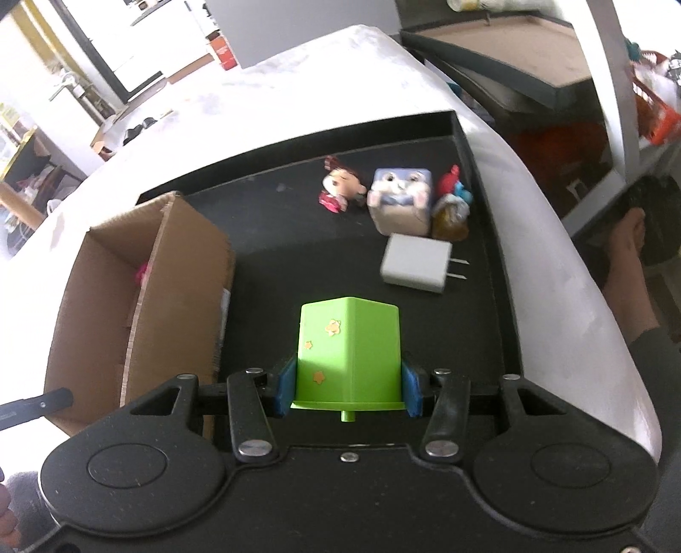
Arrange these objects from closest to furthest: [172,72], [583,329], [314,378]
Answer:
[314,378], [583,329], [172,72]

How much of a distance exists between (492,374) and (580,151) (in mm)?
490

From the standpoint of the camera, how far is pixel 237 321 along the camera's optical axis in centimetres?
24.7

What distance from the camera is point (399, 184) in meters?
0.218

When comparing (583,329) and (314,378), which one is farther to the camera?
(583,329)

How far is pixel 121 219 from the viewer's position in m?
0.211

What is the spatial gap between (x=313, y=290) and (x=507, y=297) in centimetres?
14.1

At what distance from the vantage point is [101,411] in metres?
0.197

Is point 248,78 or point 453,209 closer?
point 453,209

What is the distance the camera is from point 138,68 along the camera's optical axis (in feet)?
7.342

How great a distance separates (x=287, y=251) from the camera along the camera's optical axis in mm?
262

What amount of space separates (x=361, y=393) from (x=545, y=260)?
0.597ft

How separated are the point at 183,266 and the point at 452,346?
0.190 m

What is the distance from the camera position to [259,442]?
62 mm

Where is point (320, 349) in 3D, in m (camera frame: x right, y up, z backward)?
(-0.012, -0.020, -0.121)

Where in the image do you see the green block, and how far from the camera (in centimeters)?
[349, 346], 11.6 centimeters

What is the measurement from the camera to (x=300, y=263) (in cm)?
25.4

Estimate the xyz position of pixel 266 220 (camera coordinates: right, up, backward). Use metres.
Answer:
(-0.079, 0.072, -0.282)
